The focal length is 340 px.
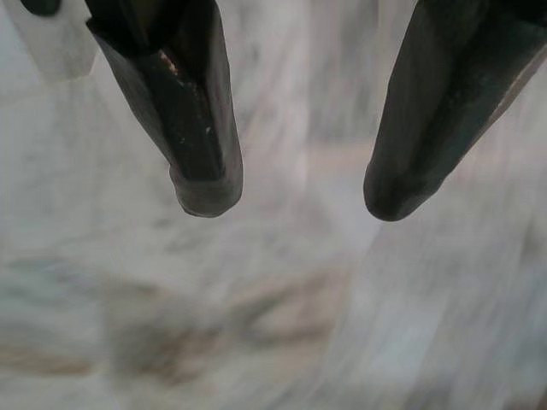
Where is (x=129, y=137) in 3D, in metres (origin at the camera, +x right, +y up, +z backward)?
(-0.293, 0.143, -0.672)

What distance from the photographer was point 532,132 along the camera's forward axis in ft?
2.50

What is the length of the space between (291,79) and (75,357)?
3.027ft

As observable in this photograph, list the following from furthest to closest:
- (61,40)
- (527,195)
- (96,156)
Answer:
(527,195), (96,156), (61,40)

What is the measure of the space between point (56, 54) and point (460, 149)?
2.367 feet

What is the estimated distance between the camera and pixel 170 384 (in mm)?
990

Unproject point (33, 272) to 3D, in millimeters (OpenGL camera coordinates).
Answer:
(-600, -161, -827)

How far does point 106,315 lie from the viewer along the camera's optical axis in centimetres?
87.4

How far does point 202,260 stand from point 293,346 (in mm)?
374

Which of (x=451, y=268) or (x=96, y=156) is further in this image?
(x=451, y=268)

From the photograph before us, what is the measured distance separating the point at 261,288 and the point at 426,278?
436 mm

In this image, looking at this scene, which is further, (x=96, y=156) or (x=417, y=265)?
(x=417, y=265)

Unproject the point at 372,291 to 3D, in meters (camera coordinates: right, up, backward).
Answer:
(0.255, -0.221, -0.888)

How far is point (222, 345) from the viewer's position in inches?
36.80

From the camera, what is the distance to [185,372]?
97.2cm

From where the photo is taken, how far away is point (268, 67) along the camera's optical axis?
63.2 cm

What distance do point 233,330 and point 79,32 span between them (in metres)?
0.76

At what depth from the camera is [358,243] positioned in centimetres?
82.6

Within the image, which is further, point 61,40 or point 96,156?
point 96,156

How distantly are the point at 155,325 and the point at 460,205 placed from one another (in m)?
0.83

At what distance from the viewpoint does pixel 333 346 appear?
965 millimetres

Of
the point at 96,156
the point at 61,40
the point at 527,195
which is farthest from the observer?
the point at 527,195

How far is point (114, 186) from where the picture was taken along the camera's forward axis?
2.449ft
